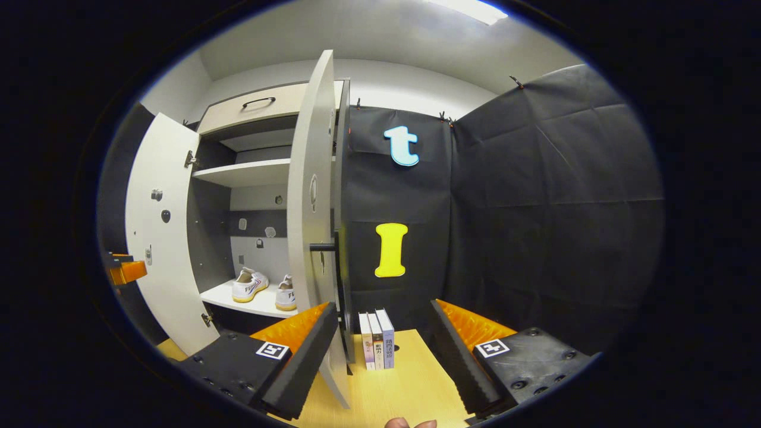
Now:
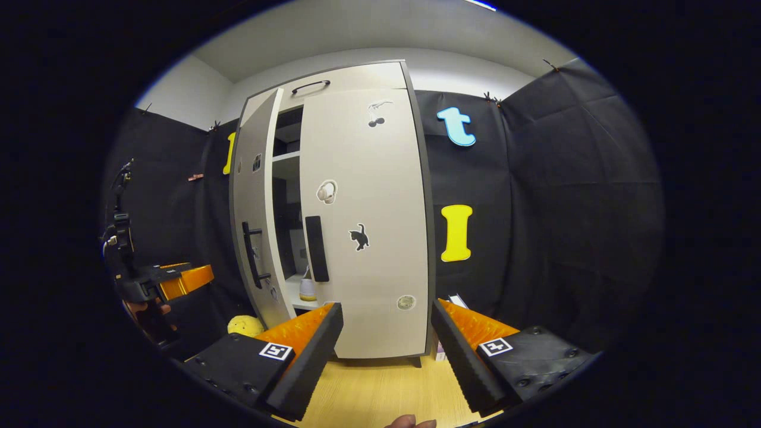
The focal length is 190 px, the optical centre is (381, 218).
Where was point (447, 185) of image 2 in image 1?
[384, 203]
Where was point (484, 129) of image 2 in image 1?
[430, 149]
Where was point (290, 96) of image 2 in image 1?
[240, 110]
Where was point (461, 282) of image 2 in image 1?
[392, 297]
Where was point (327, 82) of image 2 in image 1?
[272, 99]
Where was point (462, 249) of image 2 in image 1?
[396, 266]
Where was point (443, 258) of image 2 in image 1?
[377, 273]
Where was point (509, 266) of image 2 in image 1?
[446, 283]
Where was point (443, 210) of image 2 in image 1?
[378, 228]
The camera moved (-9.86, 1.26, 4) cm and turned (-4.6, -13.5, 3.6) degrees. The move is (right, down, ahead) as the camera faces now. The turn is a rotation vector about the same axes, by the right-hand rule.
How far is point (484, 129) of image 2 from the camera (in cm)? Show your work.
Same point in image 1: (430, 149)
Lens distortion: too large to triangulate
Depth ~ 88.3 cm
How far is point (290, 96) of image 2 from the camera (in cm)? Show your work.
Same point in image 1: (240, 110)
Lens distortion: too large to triangulate
Depth ~ 38.8 cm
